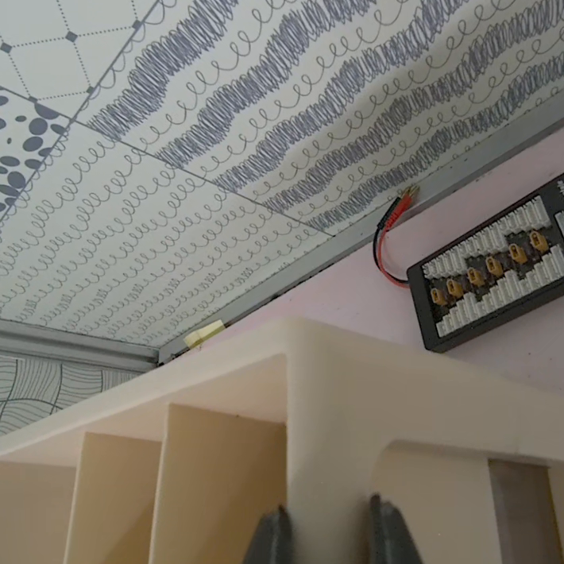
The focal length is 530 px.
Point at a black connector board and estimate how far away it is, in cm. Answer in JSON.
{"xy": [534, 251], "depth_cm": 36.4}
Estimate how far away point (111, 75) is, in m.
0.368
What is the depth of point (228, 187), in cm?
48.4
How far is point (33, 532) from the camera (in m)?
0.221
